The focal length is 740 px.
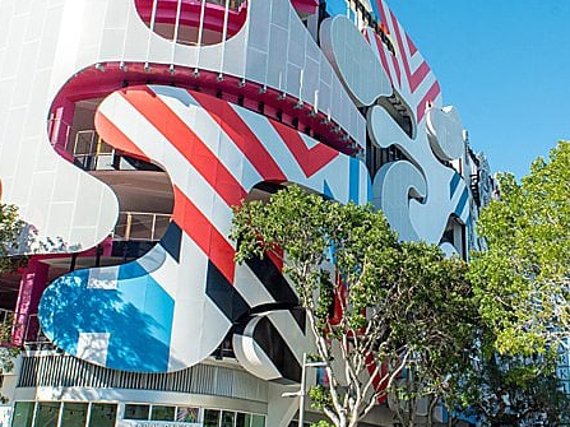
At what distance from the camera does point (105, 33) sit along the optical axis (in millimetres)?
30948

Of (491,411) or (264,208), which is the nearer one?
(264,208)

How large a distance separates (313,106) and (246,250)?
882 centimetres

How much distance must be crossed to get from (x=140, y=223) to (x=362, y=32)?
1687cm

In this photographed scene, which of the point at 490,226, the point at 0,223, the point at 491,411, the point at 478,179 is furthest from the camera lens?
the point at 478,179

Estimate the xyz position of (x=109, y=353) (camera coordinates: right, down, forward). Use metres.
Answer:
(-6.07, 4.90, 26.88)

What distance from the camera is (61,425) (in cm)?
2746

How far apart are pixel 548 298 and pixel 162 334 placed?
1350 cm

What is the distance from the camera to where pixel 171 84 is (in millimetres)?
31451

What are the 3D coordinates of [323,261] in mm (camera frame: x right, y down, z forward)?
(1466, 1774, 27242)

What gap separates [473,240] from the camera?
55.2 metres

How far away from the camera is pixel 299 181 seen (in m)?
31.9

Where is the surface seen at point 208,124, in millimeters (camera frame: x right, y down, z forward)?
(-2975, -3583, 29975)

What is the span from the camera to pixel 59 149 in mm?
31933

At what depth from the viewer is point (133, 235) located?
32744 millimetres

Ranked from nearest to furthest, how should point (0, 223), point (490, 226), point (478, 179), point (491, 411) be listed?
1. point (490, 226)
2. point (0, 223)
3. point (491, 411)
4. point (478, 179)

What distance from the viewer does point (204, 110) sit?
30.2m

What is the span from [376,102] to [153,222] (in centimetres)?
1548

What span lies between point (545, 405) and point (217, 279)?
844 inches

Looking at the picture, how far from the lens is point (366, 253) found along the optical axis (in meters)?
25.8

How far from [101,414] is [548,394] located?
2437 cm

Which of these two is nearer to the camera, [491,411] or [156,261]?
[156,261]

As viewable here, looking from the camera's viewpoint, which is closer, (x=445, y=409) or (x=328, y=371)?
(x=328, y=371)
